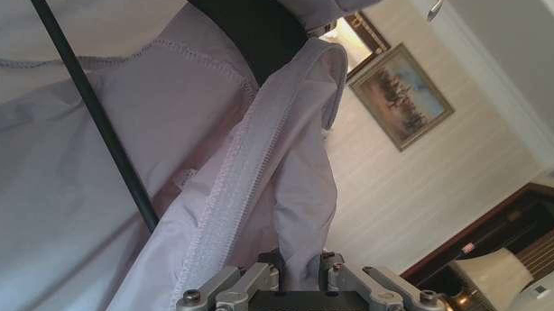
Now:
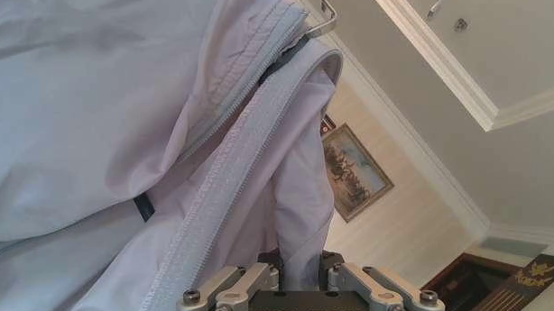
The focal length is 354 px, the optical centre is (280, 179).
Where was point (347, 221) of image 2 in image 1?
[401, 150]
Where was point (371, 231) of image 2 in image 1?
[426, 160]
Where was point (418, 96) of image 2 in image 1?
[490, 4]
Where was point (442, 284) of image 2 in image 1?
[501, 214]
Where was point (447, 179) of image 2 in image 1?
[518, 102]
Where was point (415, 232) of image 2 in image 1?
[476, 160]
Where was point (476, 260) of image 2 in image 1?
[544, 190]
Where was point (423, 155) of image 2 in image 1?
[491, 75]
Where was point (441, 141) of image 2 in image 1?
[515, 58]
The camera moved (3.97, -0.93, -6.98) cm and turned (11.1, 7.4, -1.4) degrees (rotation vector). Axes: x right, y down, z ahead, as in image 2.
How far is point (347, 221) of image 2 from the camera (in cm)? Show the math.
Same point in image 1: (401, 150)
Lens distortion: small
Corrected for the turn = (401, 150) rotated by (-11.1, -7.4, 1.4) degrees = (352, 221)
Parallax in x = 352 - 347 = 5 px, too small to triangulate
Estimated depth: about 355.9 cm
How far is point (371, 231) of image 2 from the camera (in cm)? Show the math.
Same point in image 1: (426, 160)
Lens distortion: small
Corrected for the turn = (426, 160) rotated by (-11.1, -7.4, 1.4) degrees = (375, 231)
Parallax in x = 375 - 371 = 4 px, too small to triangulate
Estimated depth: about 356.0 cm
